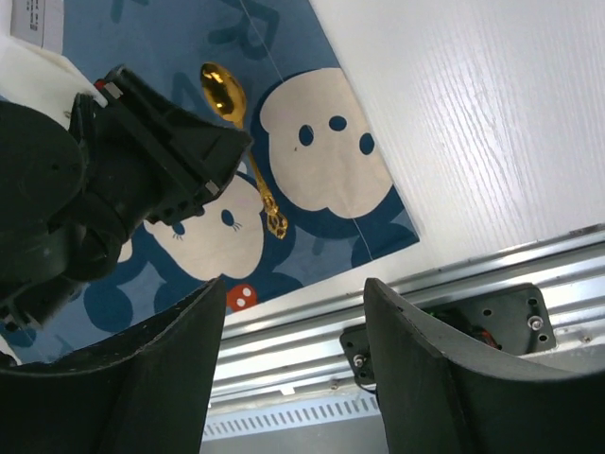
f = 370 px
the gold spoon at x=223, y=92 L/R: left
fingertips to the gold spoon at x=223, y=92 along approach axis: 22.0cm
